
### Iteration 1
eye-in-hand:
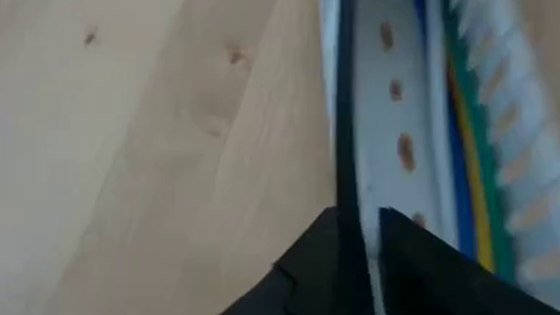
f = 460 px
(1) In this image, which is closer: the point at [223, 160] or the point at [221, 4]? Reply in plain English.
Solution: When the point at [223, 160] and the point at [221, 4] are compared by distance to the camera, the closer is the point at [223, 160].
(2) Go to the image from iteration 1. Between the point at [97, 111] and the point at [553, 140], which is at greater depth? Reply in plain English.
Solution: As for the point at [97, 111] and the point at [553, 140], the farther away is the point at [97, 111].
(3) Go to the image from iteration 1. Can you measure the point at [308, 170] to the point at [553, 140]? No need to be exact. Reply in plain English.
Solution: Between the point at [308, 170] and the point at [553, 140], the distance is 87 millimetres.

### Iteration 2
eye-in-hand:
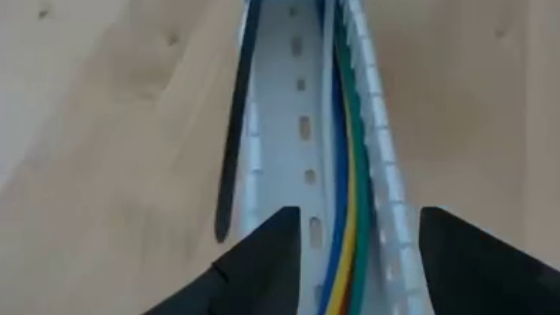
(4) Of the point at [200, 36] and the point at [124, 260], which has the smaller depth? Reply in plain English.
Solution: Comparing the point at [200, 36] and the point at [124, 260], the smaller distance from the camera belongs to the point at [124, 260].
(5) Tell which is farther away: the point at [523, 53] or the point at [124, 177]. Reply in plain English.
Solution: Ranking the point at [523, 53] and the point at [124, 177] by depth, the farther comes out as the point at [523, 53].
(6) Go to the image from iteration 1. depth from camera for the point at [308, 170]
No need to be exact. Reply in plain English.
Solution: Looking through the camera, the point at [308, 170] is about 170 millimetres away.
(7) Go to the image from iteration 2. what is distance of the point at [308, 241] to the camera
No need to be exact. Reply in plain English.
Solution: From where the picture was taken, the point at [308, 241] is about 185 millimetres away.
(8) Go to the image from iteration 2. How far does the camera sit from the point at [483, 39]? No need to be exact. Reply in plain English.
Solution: The point at [483, 39] has a depth from the camera of 239 millimetres.
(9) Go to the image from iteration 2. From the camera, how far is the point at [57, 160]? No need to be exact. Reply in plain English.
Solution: The camera is separated from the point at [57, 160] by 206 millimetres.
